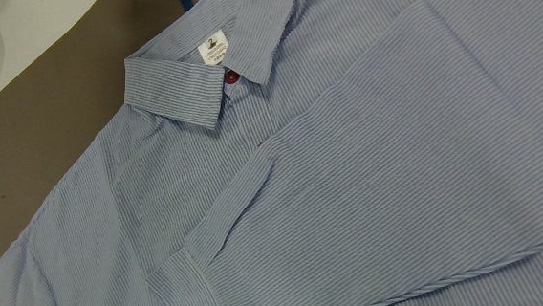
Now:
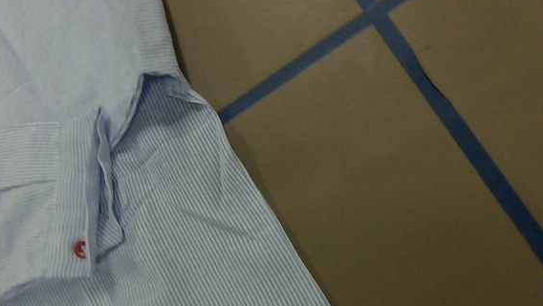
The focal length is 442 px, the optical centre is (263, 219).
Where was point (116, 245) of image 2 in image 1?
out of view
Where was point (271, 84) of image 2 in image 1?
out of view
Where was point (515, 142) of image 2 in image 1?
out of view
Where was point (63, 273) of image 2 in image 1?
out of view
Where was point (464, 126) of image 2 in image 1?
out of view
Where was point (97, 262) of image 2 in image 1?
out of view
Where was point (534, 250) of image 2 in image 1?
out of view
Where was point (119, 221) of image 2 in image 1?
out of view
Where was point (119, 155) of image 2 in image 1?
out of view
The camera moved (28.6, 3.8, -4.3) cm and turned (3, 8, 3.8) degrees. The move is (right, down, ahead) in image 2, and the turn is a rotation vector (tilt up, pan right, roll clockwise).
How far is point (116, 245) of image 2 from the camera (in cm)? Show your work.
In image 1: out of view, so can't triangulate
Depth by eye ≈ 29.2 cm
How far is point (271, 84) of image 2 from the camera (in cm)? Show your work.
In image 1: out of view, so can't triangulate
Depth by eye ≈ 28.2 cm
